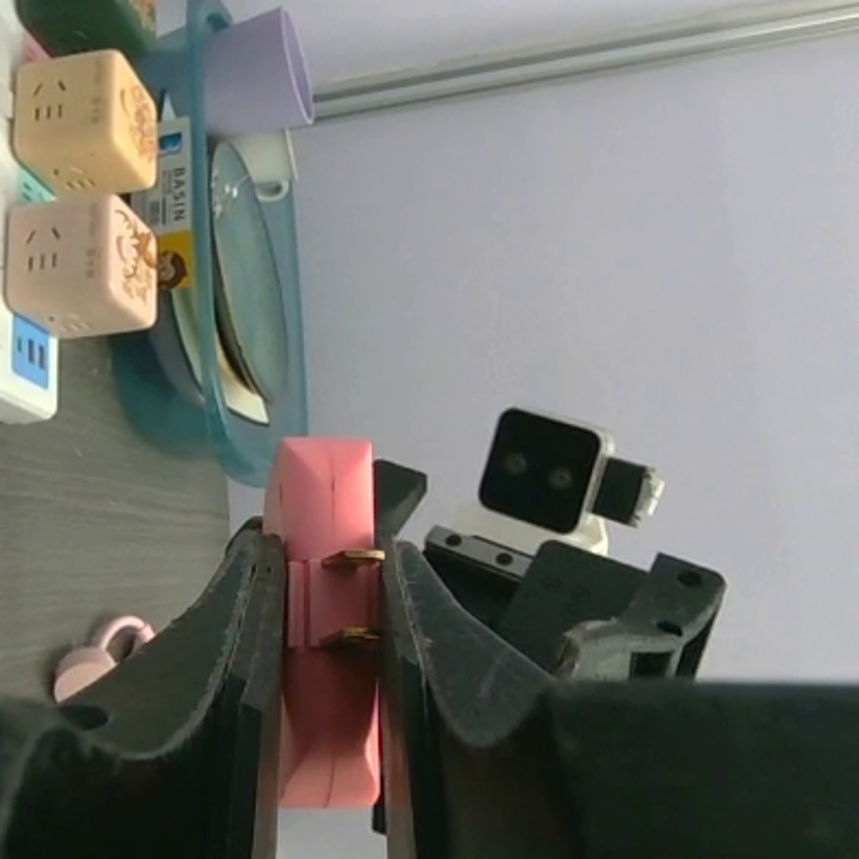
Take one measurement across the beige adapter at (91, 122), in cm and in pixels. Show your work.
Physical span ≈ 7.6 cm
Edges: (14, 127), (156, 118)
Span in pixels = sqrt((156 - 14)^2 + (127 - 118)^2) = 142 px
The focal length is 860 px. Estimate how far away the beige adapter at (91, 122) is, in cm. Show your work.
Depth = focal length * physical span / span in pixels = 860 * 7.6 / 142 = 46.0 cm
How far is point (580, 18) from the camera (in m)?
0.817
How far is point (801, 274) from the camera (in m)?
0.786
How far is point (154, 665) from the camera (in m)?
0.088
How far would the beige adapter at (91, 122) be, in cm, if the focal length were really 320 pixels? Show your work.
Depth = focal length * physical span / span in pixels = 320 * 7.6 / 142 = 17.1 cm
